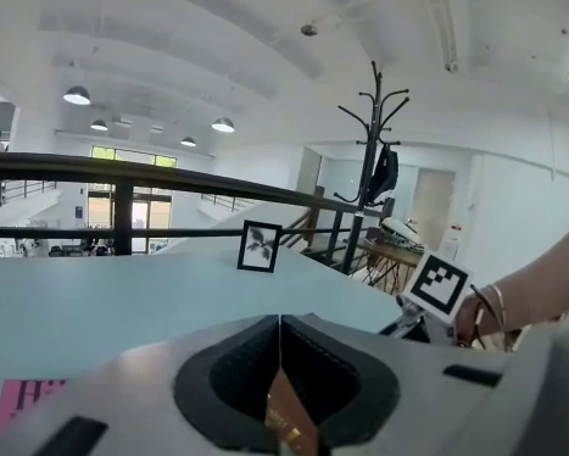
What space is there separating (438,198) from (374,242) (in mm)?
3459

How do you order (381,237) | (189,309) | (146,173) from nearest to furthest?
(189,309) → (146,173) → (381,237)

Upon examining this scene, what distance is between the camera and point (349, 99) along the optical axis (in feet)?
10.404

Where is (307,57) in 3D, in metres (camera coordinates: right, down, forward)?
(0.466, -3.155, 2.632)

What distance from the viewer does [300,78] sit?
10.695 feet

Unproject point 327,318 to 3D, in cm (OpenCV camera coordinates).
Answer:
(9.7, 20.6, 38.8)

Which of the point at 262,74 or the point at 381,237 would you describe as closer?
the point at 381,237

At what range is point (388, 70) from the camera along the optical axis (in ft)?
7.835

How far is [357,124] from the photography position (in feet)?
10.512

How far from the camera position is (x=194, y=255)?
21.88 inches

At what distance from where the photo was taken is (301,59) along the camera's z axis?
8.833 ft

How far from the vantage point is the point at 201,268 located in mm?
486

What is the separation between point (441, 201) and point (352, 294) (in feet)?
14.800

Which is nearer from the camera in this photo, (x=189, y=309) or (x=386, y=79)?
(x=189, y=309)

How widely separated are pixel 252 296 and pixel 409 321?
1.063 feet

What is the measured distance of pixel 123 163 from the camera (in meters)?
0.430

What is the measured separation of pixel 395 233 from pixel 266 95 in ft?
14.388
